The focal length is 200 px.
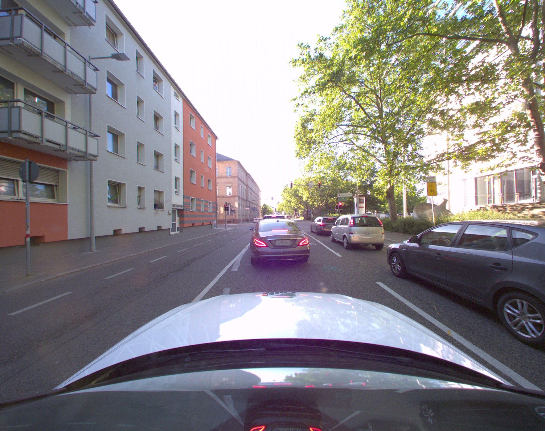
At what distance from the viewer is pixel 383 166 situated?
54.4 ft

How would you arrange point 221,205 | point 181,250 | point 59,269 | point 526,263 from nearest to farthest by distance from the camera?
point 526,263, point 59,269, point 181,250, point 221,205

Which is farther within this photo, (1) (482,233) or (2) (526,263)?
(1) (482,233)

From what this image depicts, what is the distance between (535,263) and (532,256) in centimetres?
10

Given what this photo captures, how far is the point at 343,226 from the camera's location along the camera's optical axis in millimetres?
9811

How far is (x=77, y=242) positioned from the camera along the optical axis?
8.79 meters

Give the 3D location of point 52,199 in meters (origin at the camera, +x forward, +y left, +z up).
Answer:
(8.00, 8.79, 0.56)

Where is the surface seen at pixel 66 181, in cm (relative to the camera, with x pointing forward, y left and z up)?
(829, 854, 131)

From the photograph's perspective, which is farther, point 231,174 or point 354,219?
point 231,174

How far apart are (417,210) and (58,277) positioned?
59.4ft

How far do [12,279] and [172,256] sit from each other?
4021 millimetres

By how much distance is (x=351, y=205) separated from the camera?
189 feet

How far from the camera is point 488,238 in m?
3.26

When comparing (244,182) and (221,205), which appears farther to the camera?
(244,182)

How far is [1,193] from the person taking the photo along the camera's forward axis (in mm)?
6537

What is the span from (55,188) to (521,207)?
2674 cm

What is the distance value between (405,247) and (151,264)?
7.65 m

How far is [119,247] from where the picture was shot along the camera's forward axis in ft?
33.9

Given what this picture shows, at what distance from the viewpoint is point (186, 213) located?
61.2ft

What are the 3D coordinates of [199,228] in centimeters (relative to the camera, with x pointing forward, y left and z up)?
(2220, 836, -148)

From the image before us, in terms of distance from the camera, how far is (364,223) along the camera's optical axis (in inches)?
375

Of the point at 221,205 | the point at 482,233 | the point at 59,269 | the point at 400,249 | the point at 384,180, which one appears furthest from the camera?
the point at 221,205

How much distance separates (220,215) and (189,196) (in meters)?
25.6
